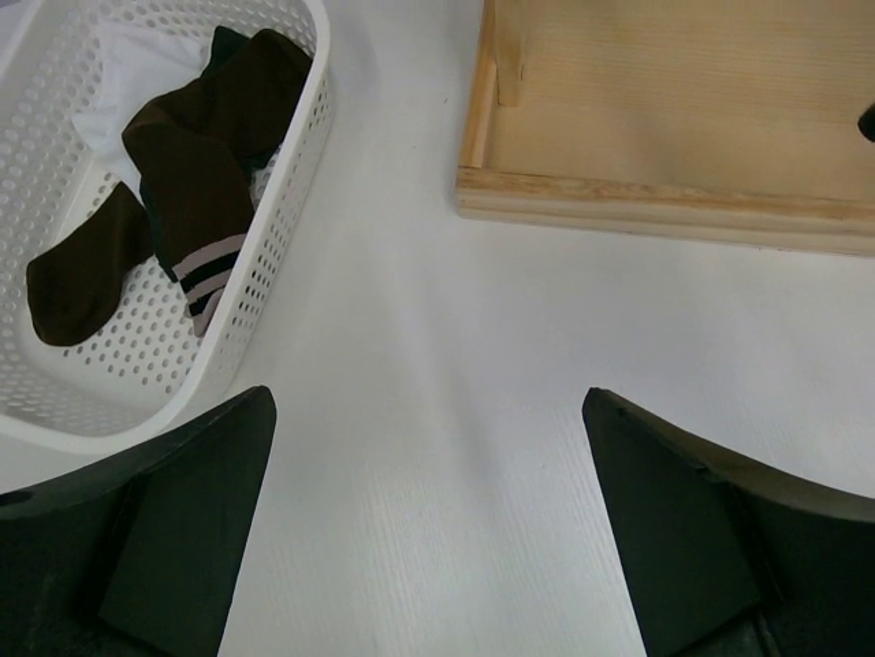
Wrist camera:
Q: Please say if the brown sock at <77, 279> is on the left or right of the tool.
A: Easy: left.
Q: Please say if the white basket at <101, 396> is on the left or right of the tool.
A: Easy: left.
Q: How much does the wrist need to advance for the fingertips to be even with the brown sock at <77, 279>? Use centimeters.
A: Looks like 22.3 centimeters.
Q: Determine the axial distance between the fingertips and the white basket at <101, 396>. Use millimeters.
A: 144 millimeters.
